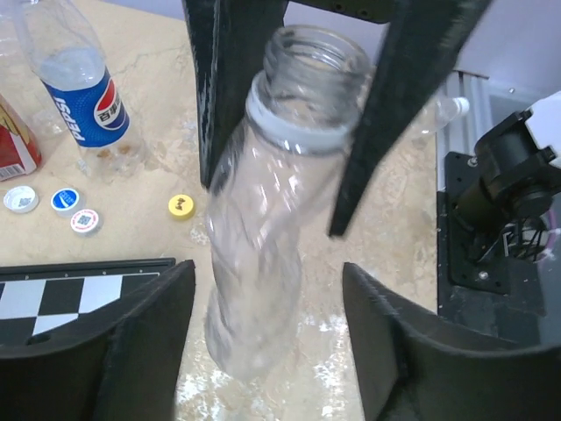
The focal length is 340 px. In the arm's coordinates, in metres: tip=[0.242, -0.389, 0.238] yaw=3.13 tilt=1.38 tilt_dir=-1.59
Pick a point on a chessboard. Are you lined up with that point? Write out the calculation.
Chessboard: at (44, 297)
Going straight down, the gripper lands at: (267, 269)
Error right in the picture ≈ -0.207 m
Error up in the picture ≈ 0.042 m (measured in the arm's xy plane; from this camera angle, the point appears below the landing spot)
Picture right, in the arm's axes = (cos(yaw), sin(yaw)) = (cos(3.13), sin(3.13)) = (-1.000, 0.012)
Picture up, in the arm's axes = (-sin(yaw), cos(yaw)) = (-0.012, -1.000)
Move = error right × picture right + error up × picture up = -0.207 × (-1.000, 0.012) + 0.042 × (-0.012, -1.000) = (0.206, -0.044) m
Goal = tip + move = (0.242, -0.389) + (0.206, -0.044) = (0.448, -0.433) m
Distance to move = √(0.206² + (-0.044)²) = 0.211 m
Lined up (within 0.02 m)? 0.211 ≥ 0.02, so no
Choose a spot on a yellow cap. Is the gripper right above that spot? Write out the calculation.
Yellow cap: at (181, 205)
Going straight down, the gripper lands at: (267, 269)
Error right in the picture ≈ -0.097 m
Error up in the picture ≈ 0.158 m
Picture right, in the arm's axes = (cos(yaw), sin(yaw)) = (cos(3.13), sin(3.13)) = (-1.000, 0.012)
Picture up, in the arm's axes = (-sin(yaw), cos(yaw)) = (-0.012, -1.000)
Move = error right × picture right + error up × picture up = -0.097 × (-1.000, 0.012) + 0.158 × (-0.012, -1.000) = (0.095, -0.159) m
Goal = tip + move = (0.242, -0.389) + (0.095, -0.159) = (0.337, -0.548) m
Distance to move = √(0.095² + (-0.159)²) = 0.185 m
Lined up (within 0.02 m)? 0.185 ≥ 0.02, so no
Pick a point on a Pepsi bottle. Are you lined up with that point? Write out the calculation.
Pepsi bottle: at (59, 41)
Going straight down, the gripper lands at: (267, 269)
Error right in the picture ≈ -0.170 m
Error up in the picture ≈ 0.201 m
Picture right, in the arm's axes = (cos(yaw), sin(yaw)) = (cos(3.13), sin(3.13)) = (-1.000, 0.012)
Picture up, in the arm's axes = (-sin(yaw), cos(yaw)) = (-0.012, -1.000)
Move = error right × picture right + error up × picture up = -0.170 × (-1.000, 0.012) + 0.201 × (-0.012, -1.000) = (0.168, -0.203) m
Goal = tip + move = (0.242, -0.389) + (0.168, -0.203) = (0.410, -0.592) m
Distance to move = √(0.168² + (-0.203)²) = 0.264 m
Lined up (within 0.02 m)? 0.264 ≥ 0.02, so no
